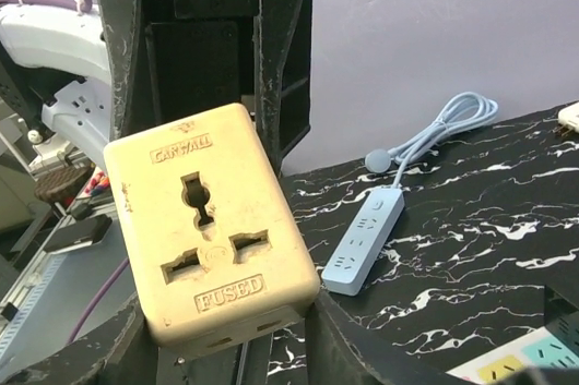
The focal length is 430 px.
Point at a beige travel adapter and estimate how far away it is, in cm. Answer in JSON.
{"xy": [226, 275], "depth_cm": 12.2}
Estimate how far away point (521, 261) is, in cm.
45.3
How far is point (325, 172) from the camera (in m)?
0.734
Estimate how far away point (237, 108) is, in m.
0.139
